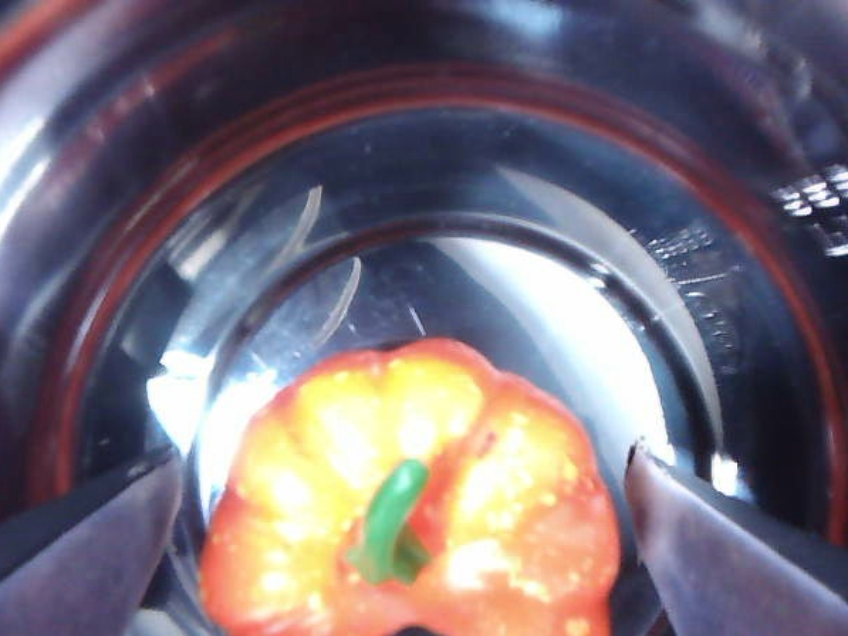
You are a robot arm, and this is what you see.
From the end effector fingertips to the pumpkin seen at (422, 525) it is 32 millimetres.
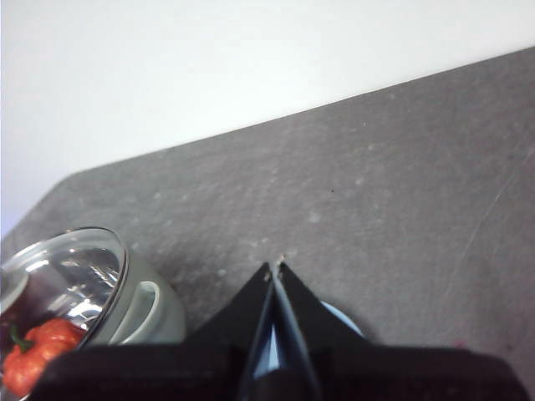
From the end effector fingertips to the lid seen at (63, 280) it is 415 millimetres.
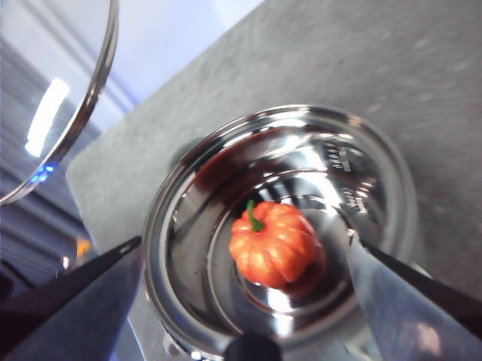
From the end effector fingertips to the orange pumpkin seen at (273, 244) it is 171 millimetres.
